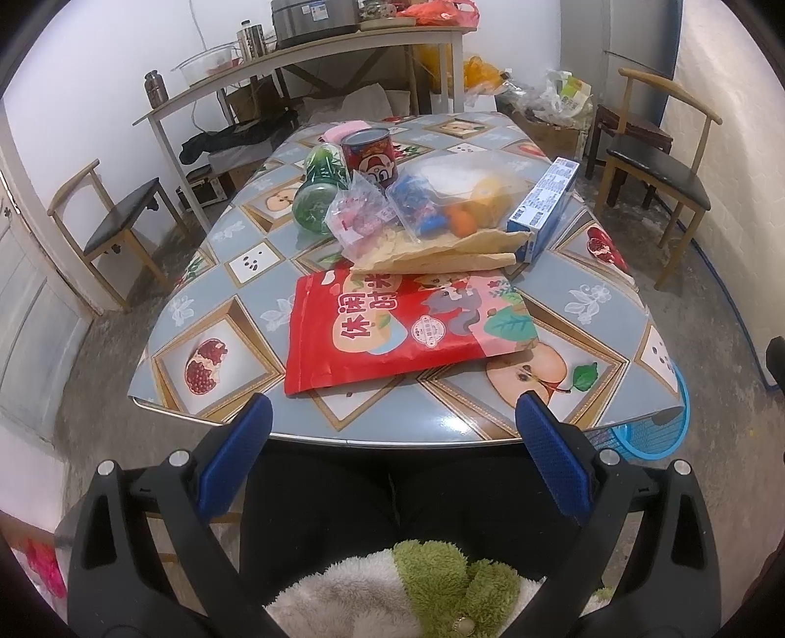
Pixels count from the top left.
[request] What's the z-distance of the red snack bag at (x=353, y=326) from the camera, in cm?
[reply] 25.0 centimeters or so.
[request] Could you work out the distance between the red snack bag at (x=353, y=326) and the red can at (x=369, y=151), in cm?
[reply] That's roughly 22.1 centimeters.
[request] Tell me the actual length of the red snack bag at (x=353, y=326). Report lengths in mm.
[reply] Roughly 205 millimeters.
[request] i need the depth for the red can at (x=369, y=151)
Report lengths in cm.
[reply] It's roughly 32.8 centimeters from the lens.
